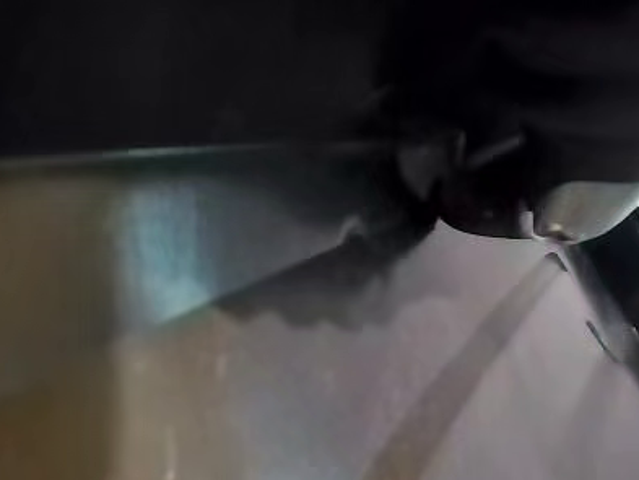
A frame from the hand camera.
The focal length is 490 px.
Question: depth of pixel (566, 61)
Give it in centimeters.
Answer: 5.7

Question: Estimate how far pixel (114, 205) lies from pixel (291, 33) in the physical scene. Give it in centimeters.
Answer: 3.1

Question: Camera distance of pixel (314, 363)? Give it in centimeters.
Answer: 7.0

